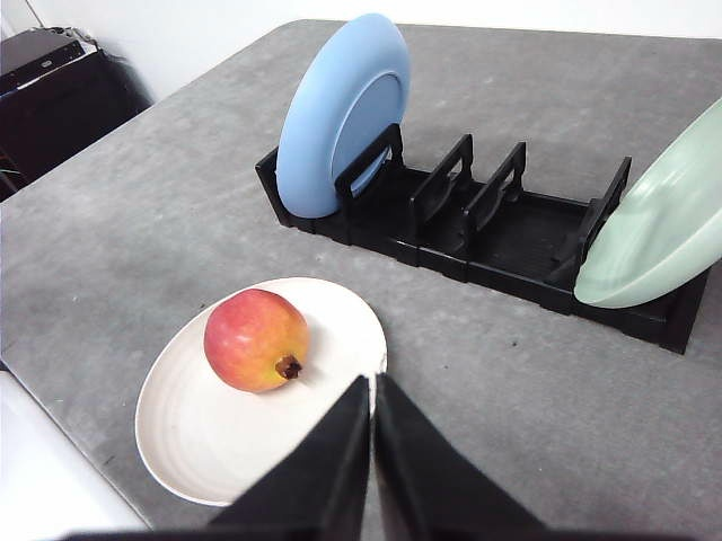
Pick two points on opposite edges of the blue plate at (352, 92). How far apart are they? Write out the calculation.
Physical size ~ 18.0 cm
Opposite edges: (281, 196), (399, 31)
Size in the image = sqrt((399 - 281)**2 + (196 - 31)**2) = 203 px
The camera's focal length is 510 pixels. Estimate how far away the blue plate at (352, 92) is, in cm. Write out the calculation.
Depth = focal length * physical size / size in the image = 510 * 18.0 / 203 = 45.2 cm
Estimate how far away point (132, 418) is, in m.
0.427
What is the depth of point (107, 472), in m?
0.396
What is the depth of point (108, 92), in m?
1.628
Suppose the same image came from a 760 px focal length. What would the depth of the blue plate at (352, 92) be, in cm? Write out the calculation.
Depth = focal length * physical size / size in the image = 760 * 18.0 / 203 = 67.4 cm
